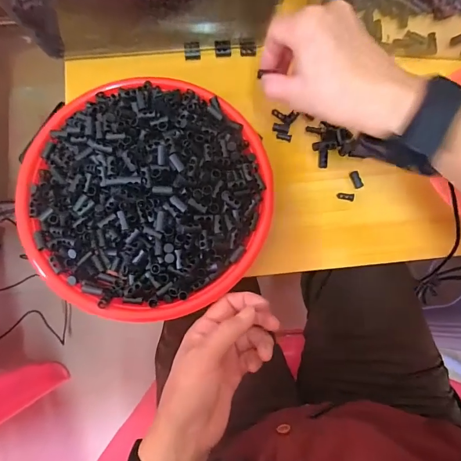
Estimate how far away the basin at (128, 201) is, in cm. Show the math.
Edges: (14, 201), (273, 201)
Actual span ≈ 25.3 cm
Span in the image = 273 - 14 = 259 px
Focal length ≈ 360 px
Distance = focal length · actual span / span in the image = 360 · 25.3 / 259 = 35.2 cm
